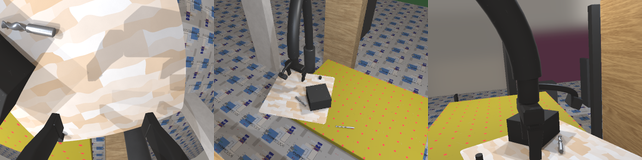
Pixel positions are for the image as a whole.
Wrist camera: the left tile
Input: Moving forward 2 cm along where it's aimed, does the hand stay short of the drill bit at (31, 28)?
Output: Yes.
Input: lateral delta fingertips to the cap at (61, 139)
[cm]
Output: 8.1 to the left
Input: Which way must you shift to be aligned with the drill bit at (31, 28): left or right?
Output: left
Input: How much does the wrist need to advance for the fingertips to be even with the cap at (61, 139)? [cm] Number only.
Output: 4.6
